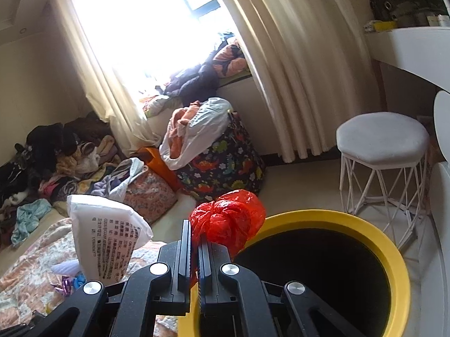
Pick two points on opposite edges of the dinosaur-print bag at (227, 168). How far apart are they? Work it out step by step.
Actual size ≈ 47.3 cm
Opposite edges: (199, 201), (251, 143)
Size in pixels = √((251 - 199)² + (201 - 143)²) = 78 px
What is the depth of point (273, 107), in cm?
101.2
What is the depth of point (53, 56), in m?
2.043
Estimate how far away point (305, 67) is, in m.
0.848
